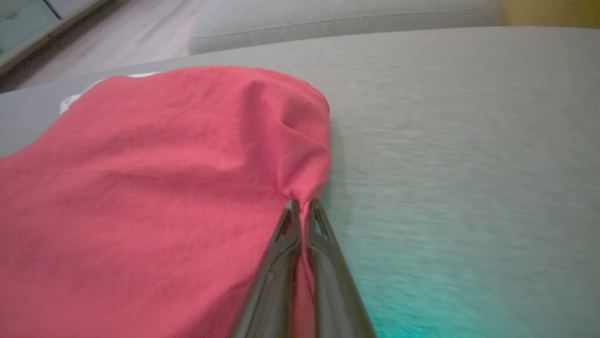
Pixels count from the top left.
[request] How much is the distance from the spot at pixel (449,85) to the spot at pixel (345,156) in centimetres?
[reply] 11.1 centimeters
[request] Can you measure the spot at pixel (494,201) to the spot at pixel (318,43) in centimetres?
[reply] 23.0 centimeters
[request] What distance separates the spot at pixel (252,15) from the spot at pixel (421,77) in centimetres?
[reply] 35.5 centimeters
[request] If I'm looking through this camera, how far away is the spot at pixel (494,201) in centimetres?
[reply] 11.5 centimeters
[request] Which one is farther, camera-wise: the spot at pixel (421,77) or the spot at pixel (252,15)?
[reply] the spot at pixel (252,15)
[request] Distance of the spot at pixel (318,43) from the lens in centimetres?
[reply] 25.3 centimeters
